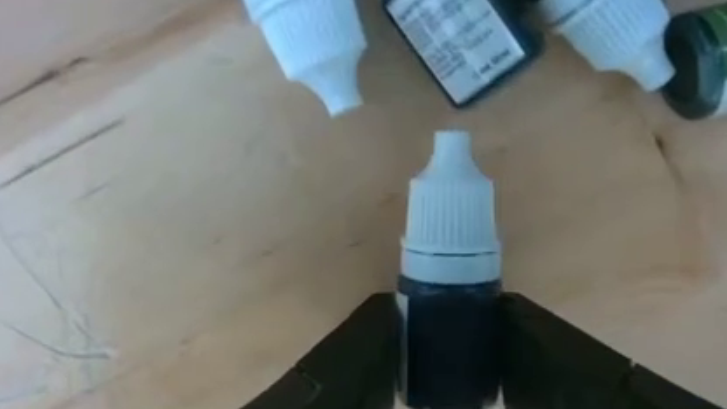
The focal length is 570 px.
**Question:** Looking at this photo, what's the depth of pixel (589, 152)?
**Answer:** 0.108 m

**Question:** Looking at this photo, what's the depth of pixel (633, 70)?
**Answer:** 0.095 m

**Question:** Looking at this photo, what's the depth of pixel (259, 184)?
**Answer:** 0.107 m

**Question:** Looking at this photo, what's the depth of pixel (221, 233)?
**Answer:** 0.108 m

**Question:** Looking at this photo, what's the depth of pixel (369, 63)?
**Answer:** 0.105 m

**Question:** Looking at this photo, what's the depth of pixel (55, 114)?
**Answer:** 0.106 m

